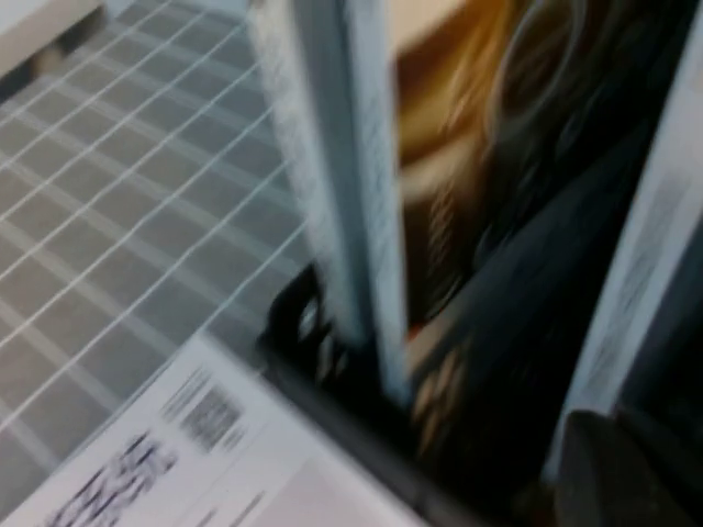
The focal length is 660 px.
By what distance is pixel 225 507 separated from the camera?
26.9cm

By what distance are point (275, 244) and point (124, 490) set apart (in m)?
0.175

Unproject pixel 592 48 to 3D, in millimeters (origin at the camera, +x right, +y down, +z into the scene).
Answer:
(69, -65, 190)

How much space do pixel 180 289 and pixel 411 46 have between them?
28.9 cm

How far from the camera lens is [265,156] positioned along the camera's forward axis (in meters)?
0.453

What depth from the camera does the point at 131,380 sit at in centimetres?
36.6

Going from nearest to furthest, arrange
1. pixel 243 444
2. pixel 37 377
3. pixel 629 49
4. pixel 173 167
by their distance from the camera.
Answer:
pixel 629 49 < pixel 243 444 < pixel 37 377 < pixel 173 167

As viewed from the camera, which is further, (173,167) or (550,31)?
(173,167)

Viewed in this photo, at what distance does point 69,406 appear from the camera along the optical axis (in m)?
0.361

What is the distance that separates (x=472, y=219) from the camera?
19.7cm

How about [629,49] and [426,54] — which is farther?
[629,49]

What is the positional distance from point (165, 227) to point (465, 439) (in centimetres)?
25.7

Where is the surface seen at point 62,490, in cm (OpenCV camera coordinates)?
(-12.1, 9.0, 28.4)

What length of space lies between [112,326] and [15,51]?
0.310m

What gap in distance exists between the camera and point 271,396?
0.293 m

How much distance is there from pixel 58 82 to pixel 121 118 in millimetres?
76

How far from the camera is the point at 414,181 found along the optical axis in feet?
0.546

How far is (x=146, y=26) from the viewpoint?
0.555 m

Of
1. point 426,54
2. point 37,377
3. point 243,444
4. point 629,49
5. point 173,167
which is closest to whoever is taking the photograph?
point 426,54

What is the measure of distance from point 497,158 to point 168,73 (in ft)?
1.298

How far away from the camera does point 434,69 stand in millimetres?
146

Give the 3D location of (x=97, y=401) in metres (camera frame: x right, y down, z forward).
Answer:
(-0.135, 0.066, 0.361)

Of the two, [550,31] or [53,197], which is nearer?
[550,31]
